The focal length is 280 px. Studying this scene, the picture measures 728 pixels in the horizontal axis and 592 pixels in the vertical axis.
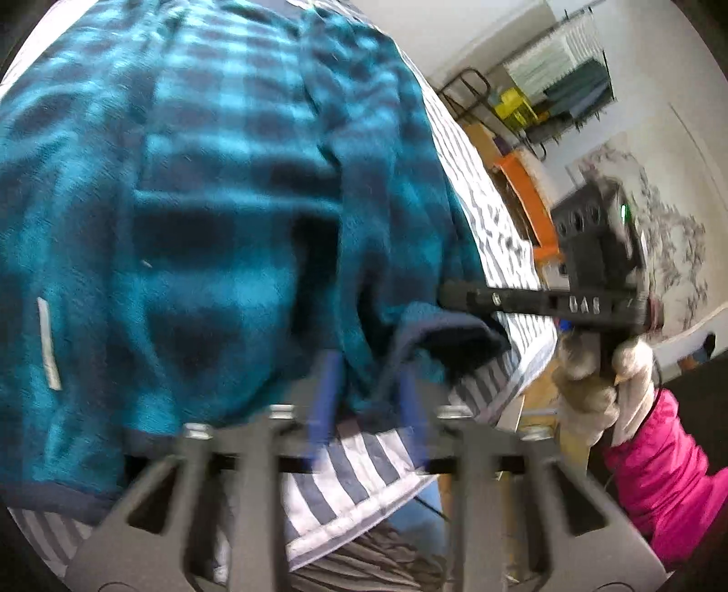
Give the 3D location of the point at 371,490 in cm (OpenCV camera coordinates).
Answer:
(0.4, 11.3, 12.9)

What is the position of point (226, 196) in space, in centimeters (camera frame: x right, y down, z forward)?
(-6.4, -4.3, 11.3)

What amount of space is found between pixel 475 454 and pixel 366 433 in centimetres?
9.6

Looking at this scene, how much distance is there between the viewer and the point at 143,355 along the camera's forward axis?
85 mm

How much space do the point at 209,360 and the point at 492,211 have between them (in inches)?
15.51

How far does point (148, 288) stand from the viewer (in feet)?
0.30

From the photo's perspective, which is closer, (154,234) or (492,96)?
(154,234)

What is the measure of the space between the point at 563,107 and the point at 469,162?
227.2cm

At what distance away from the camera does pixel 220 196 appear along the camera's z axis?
0.366ft

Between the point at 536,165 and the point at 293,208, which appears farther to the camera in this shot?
the point at 536,165

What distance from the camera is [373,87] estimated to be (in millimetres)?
230

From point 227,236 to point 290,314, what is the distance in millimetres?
47

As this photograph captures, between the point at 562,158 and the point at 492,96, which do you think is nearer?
the point at 492,96

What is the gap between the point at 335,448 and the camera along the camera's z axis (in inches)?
5.14

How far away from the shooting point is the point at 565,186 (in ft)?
9.07

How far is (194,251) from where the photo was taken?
10.4 centimetres

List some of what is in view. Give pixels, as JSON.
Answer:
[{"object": "bunched navy hem", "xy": [446, 328]}]

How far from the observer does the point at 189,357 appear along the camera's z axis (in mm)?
98
